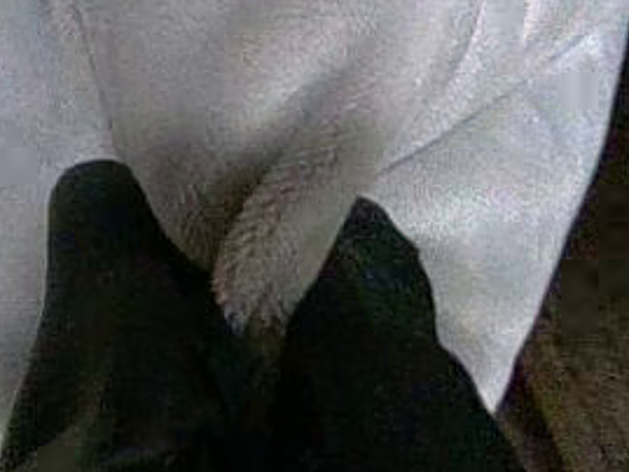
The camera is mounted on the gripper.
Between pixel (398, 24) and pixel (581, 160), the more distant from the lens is pixel (581, 160).
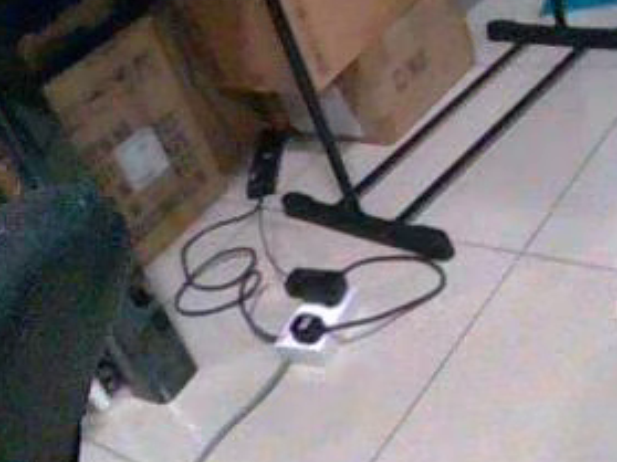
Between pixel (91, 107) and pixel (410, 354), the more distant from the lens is pixel (91, 107).
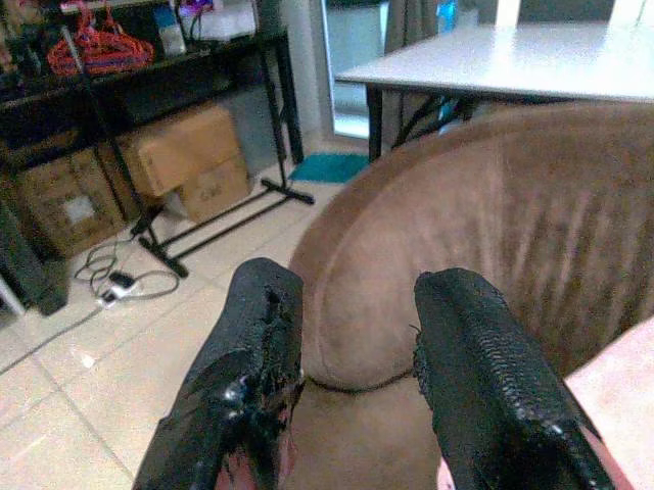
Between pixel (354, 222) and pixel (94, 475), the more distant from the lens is pixel (94, 475).
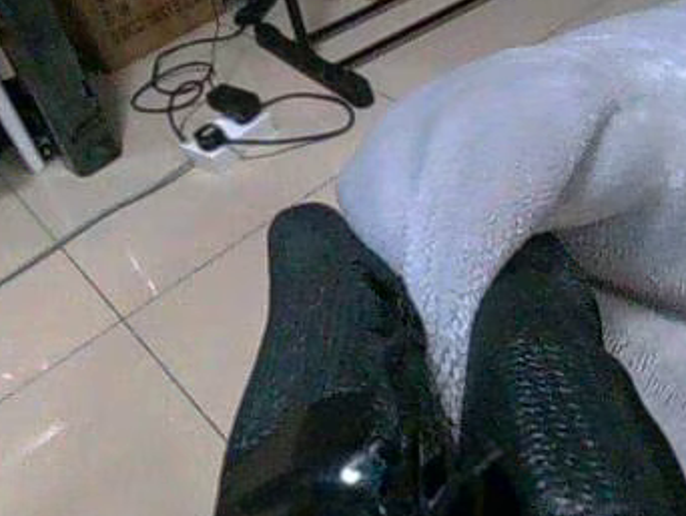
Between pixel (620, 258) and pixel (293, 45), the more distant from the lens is pixel (293, 45).
